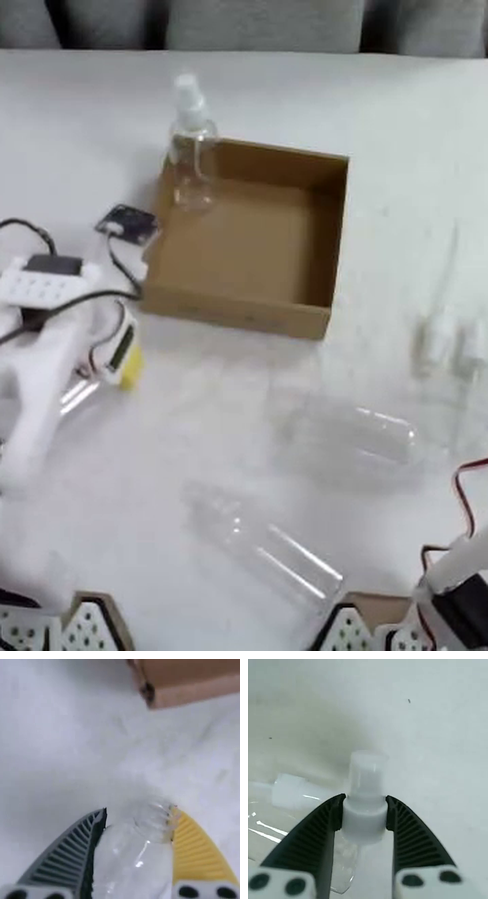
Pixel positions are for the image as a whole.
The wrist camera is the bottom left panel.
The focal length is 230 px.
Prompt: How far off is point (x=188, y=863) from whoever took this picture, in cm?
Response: 9.2 cm

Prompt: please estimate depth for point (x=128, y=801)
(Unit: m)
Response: 0.130 m

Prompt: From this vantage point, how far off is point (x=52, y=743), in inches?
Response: 4.7 in

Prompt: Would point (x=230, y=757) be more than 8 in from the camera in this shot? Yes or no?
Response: No

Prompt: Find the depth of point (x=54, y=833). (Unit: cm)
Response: 14.2 cm

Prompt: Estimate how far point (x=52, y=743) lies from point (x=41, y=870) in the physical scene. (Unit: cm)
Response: 6.3 cm

